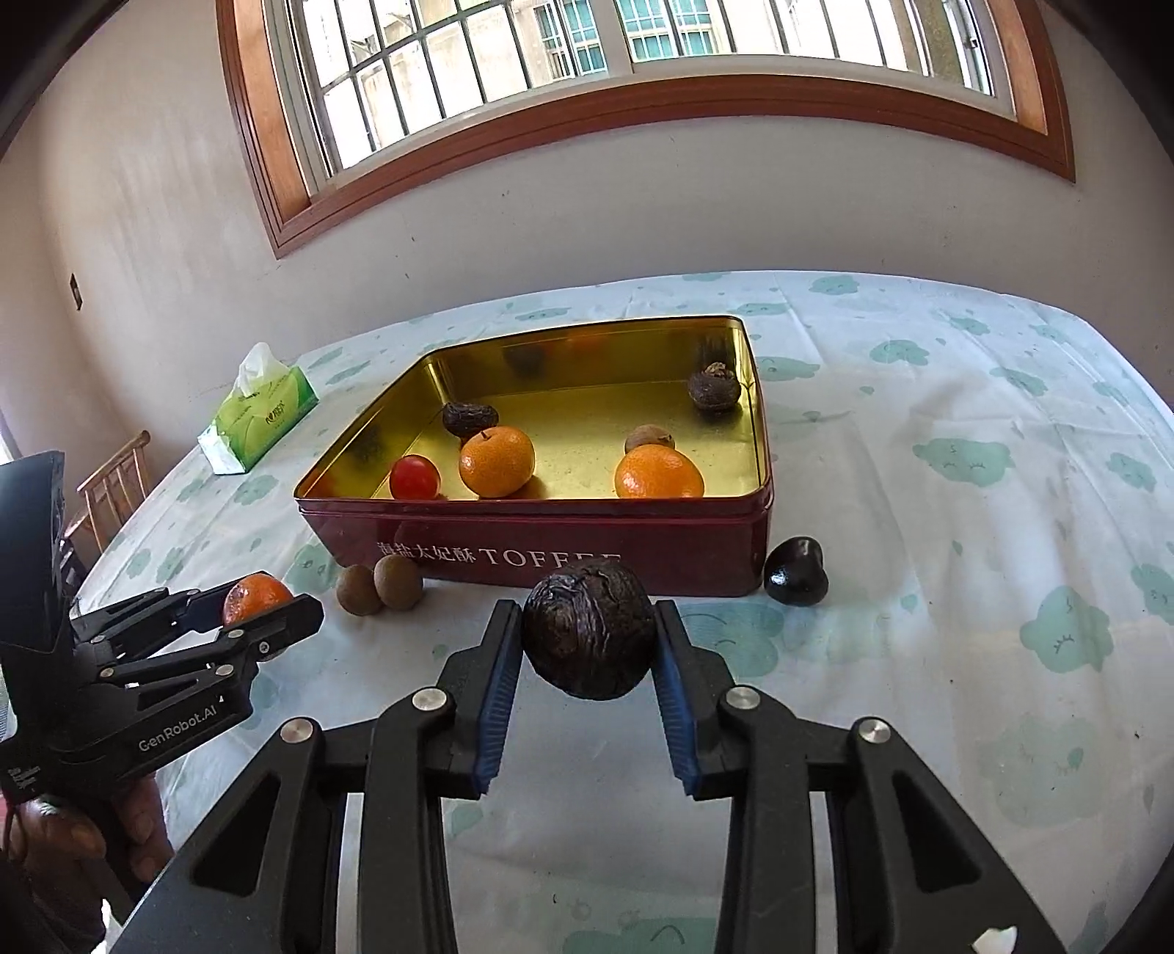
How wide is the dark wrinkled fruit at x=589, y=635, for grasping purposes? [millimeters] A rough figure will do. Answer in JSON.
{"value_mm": 34}
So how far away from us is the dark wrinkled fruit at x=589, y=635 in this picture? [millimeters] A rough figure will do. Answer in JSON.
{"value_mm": 101}
